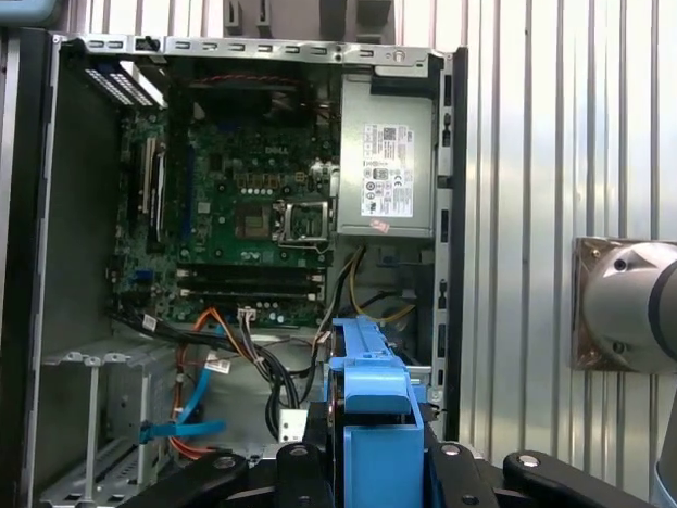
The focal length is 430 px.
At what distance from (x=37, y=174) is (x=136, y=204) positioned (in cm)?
15.2

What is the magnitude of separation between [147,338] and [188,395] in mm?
80

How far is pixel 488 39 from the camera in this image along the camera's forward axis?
53.3 centimetres

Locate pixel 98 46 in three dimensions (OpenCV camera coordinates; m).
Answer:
(-0.192, -0.166, 0.343)

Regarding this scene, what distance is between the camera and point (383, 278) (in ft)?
1.649

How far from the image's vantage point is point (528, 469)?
0.106 meters

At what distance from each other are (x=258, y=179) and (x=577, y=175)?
15.23 inches

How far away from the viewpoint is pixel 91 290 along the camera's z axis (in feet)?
1.425

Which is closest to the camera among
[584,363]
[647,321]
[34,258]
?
[34,258]

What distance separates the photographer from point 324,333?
473 mm

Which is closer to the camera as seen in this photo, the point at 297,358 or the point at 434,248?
the point at 434,248

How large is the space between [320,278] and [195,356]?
6.00 inches

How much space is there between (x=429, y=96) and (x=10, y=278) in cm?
36.5

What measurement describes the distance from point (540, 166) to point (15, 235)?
54.3cm

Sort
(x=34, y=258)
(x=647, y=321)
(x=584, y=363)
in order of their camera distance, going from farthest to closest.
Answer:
(x=584, y=363) > (x=647, y=321) > (x=34, y=258)

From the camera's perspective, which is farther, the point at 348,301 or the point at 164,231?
the point at 348,301

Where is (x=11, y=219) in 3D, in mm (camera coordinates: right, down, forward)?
(-256, -27, 333)

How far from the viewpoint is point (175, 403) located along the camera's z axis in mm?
424

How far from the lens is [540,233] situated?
0.522 meters

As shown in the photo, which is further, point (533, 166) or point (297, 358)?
point (533, 166)

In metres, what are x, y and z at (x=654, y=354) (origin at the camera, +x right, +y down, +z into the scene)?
(0.322, 0.102, 0.433)

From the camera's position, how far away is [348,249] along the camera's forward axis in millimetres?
500

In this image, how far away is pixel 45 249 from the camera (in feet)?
1.113
